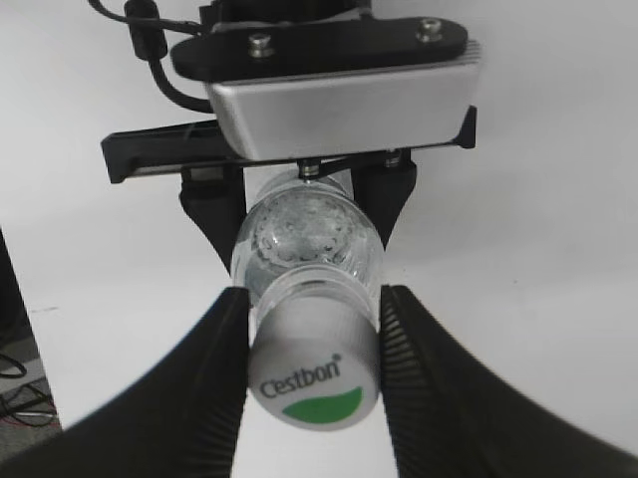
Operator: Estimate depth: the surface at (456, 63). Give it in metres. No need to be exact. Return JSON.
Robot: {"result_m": 0.13}
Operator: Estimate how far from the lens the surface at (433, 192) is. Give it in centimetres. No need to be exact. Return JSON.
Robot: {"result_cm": 28}
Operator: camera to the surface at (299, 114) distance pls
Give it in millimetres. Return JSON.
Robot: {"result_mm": 125}
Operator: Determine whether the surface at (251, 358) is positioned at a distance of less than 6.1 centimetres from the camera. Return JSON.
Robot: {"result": false}
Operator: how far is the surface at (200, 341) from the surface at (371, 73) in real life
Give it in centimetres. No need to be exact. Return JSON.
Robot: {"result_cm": 8}
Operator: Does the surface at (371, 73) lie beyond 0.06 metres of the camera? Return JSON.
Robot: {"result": true}
